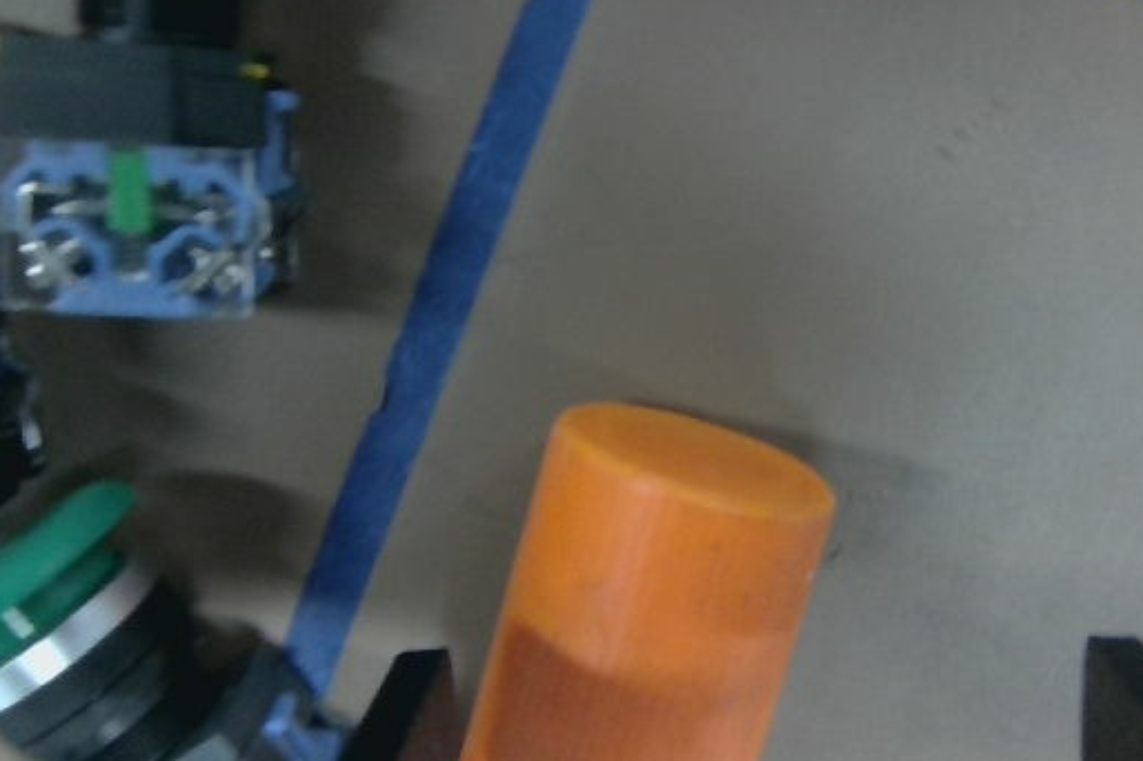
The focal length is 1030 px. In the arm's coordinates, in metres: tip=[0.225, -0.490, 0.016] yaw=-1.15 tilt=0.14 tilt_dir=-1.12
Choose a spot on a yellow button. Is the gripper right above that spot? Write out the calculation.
Yellow button: at (143, 30)
Going straight down, the gripper lands at: (759, 667)
Offset right in the picture ≈ -0.085 m
Offset up in the picture ≈ 0.098 m
Picture right, in the arm's axes = (cos(yaw), sin(yaw)) = (cos(-1.15), sin(-1.15)) = (0.408, -0.913)
Picture up, in the arm's axes = (-sin(yaw), cos(yaw)) = (0.913, 0.408)
Move = offset right × picture right + offset up × picture up = -0.085 × (0.408, -0.913) + 0.098 × (0.913, 0.408) = (0.055, 0.118) m
New position = tip + move = (0.225, -0.490) + (0.055, 0.118) = (0.280, -0.372) m
Length of the move = √(0.055² + 0.118²) = 0.130 m
Lined up (within 0.02 m)? 0.130 ≥ 0.02, so no
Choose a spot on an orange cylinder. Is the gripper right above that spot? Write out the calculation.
Orange cylinder: at (639, 619)
Going straight down, the gripper lands at: (759, 667)
Offset right in the picture ≈ -0.019 m
Offset up in the picture ≈ 0.014 m
Picture right, in the arm's axes = (cos(yaw), sin(yaw)) = (cos(-1.15), sin(-1.15)) = (0.408, -0.913)
Picture up, in the arm's axes = (-sin(yaw), cos(yaw)) = (0.913, 0.408)
Move = offset right × picture right + offset up × picture up = -0.019 × (0.408, -0.913) + 0.014 × (0.913, 0.408) = (0.005, 0.023) m
New position = tip + move = (0.225, -0.490) + (0.005, 0.023) = (0.230, -0.467) m
Length of the move = √(0.005² + 0.023²) = 0.024 m
Lined up (within 0.02 m)? 0.024 ≥ 0.02, so no
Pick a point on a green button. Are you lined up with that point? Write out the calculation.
Green button: at (54, 619)
Going straight down, the gripper lands at: (759, 667)
Offset right in the picture ≈ -0.101 m
Offset up in the picture ≈ 0.016 m
Picture right, in the arm's axes = (cos(yaw), sin(yaw)) = (cos(-1.15), sin(-1.15)) = (0.408, -0.913)
Picture up, in the arm's axes = (-sin(yaw), cos(yaw)) = (0.913, 0.408)
Move = offset right × picture right + offset up × picture up = -0.101 × (0.408, -0.913) + 0.016 × (0.913, 0.408) = (-0.027, 0.099) m
New position = tip + move = (0.225, -0.490) + (-0.027, 0.099) = (0.198, -0.391) m
Length of the move = √((-0.027)² + 0.099²) = 0.103 m
Lined up (within 0.02 m)? 0.103 ≥ 0.02, so no
